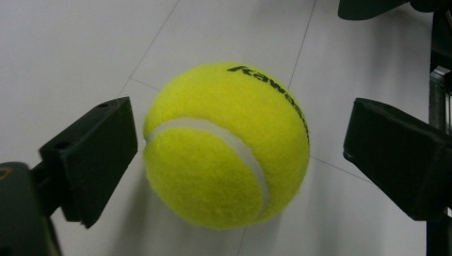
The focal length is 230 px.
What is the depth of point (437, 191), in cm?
6.5
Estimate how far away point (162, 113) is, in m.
0.076
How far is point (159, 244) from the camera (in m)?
0.111
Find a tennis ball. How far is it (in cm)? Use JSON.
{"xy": [226, 153], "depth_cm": 6.7}
